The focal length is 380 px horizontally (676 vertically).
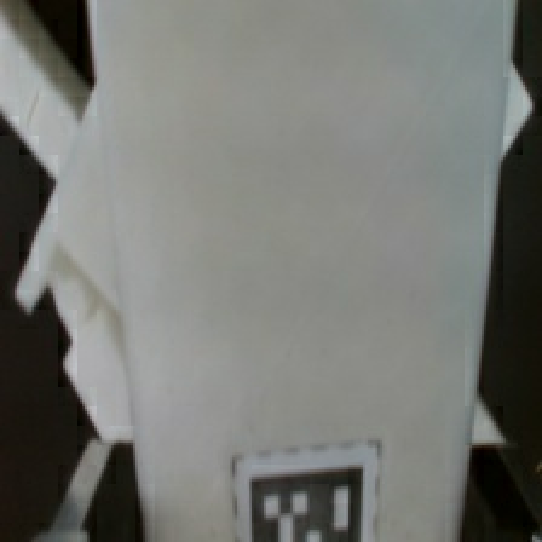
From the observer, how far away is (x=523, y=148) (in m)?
0.227

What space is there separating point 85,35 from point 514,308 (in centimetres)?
27.0

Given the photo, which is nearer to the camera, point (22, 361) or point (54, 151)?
point (54, 151)

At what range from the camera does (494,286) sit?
245 mm

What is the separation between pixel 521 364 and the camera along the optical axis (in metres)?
0.259

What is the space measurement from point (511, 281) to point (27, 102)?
27.6cm

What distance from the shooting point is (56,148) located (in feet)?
0.581

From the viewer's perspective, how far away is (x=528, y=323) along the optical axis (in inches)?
9.94

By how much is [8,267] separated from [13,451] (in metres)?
0.072

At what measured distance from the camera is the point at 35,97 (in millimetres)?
172

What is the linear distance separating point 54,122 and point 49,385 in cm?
10.6

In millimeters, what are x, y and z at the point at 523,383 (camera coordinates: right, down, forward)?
(170, 45, 262)

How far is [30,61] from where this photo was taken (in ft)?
0.557

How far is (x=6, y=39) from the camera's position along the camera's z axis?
0.167 metres

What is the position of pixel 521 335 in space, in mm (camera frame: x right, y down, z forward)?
(163, 26, 254)

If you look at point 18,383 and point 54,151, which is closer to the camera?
point 54,151

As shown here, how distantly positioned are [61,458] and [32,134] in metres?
0.129

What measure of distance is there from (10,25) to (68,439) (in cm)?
14.5

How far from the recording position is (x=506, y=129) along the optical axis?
0.633ft

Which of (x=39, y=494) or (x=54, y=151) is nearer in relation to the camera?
(x=54, y=151)

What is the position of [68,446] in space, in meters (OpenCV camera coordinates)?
(-0.132, 0.065, 0.246)
